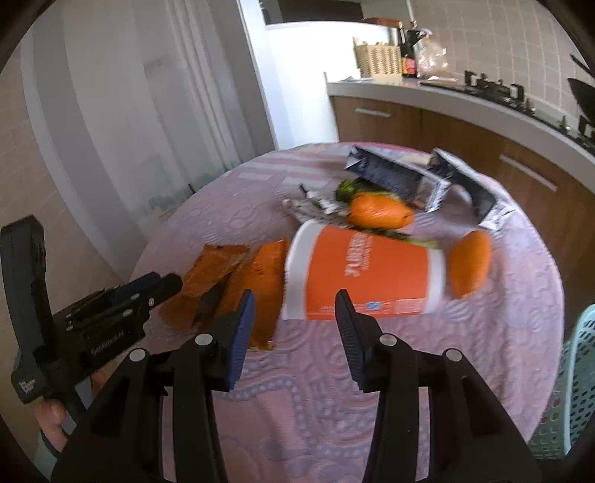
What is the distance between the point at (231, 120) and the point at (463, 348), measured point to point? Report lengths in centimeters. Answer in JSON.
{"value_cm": 110.4}
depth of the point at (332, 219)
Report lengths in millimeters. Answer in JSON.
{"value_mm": 234}
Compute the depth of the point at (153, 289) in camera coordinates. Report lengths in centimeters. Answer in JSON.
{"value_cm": 15.1}
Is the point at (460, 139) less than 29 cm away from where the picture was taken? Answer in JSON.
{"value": false}
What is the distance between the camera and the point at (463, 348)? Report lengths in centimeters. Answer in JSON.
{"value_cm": 13.3}
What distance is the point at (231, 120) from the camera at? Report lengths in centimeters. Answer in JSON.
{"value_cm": 91.7}
